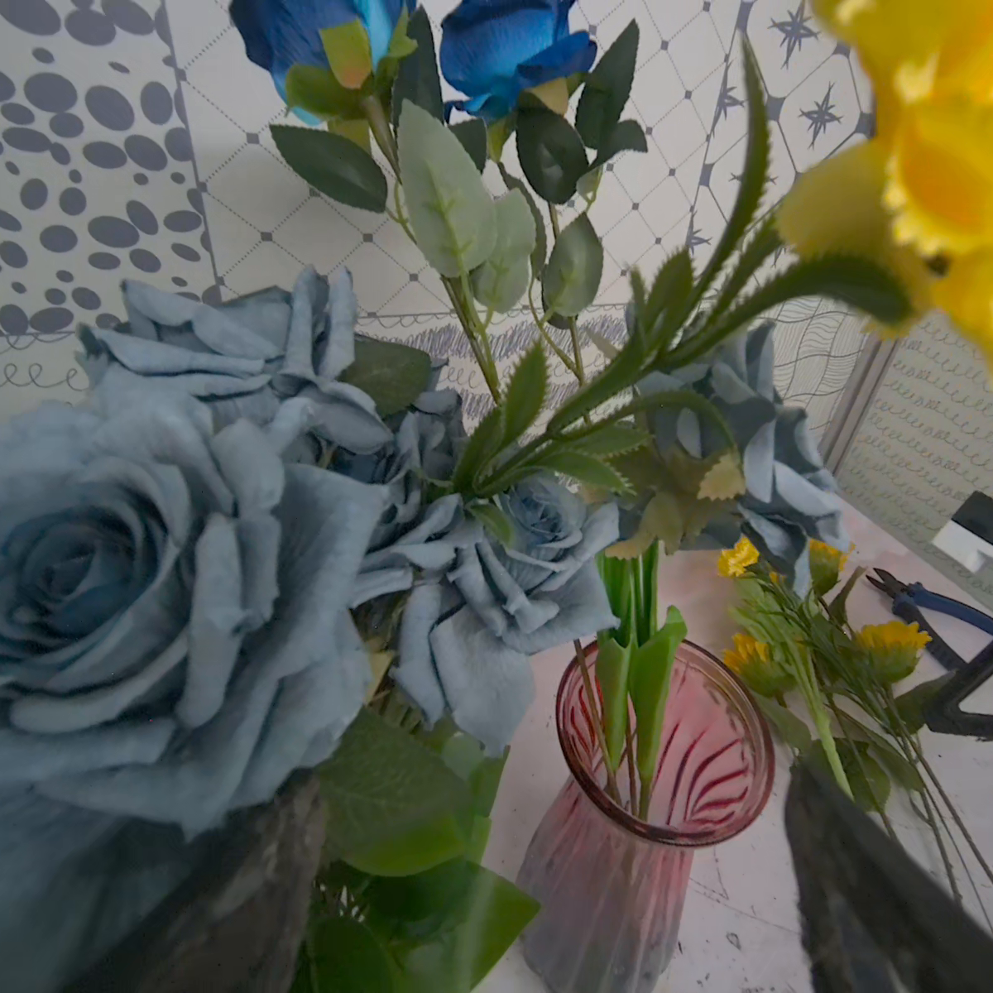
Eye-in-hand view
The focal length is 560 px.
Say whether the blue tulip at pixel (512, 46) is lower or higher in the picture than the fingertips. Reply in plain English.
The blue tulip at pixel (512, 46) is higher in the picture.

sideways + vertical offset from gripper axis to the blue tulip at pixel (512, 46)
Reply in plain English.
Depth aside, aligning with the blue tulip at pixel (512, 46) needs a move of 0.7 in left and 5.2 in up.

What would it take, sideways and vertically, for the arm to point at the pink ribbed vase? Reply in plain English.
Pointing the fingers straight at the pink ribbed vase calls for a shift of 1.0 in right and 7.6 in down.

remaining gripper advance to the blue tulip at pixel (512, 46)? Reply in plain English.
To be level with the blue tulip at pixel (512, 46), the gripper must still advance 8.2 in.

